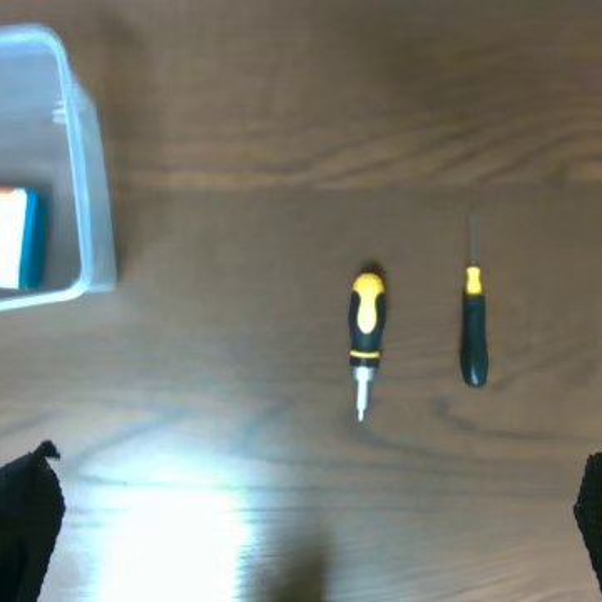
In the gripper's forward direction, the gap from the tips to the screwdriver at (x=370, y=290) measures thirty-three centimetres.
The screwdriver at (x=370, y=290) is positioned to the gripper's right.
